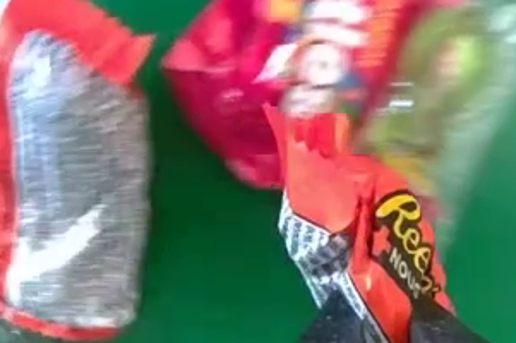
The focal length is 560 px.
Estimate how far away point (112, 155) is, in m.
0.118
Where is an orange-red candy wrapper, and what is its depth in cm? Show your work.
Position in the image: (357, 234)
Endpoints: (315, 302), (435, 250)
Size in the image = √((435 − 315)² + (302 − 250)²) = 131 px
Actual size ≈ 2.5 cm
Depth = focal length × actual size ÷ size in the image = 560 × 2.5 ÷ 131 = 10.7 cm
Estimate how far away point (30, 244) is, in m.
0.119
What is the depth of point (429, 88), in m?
0.138
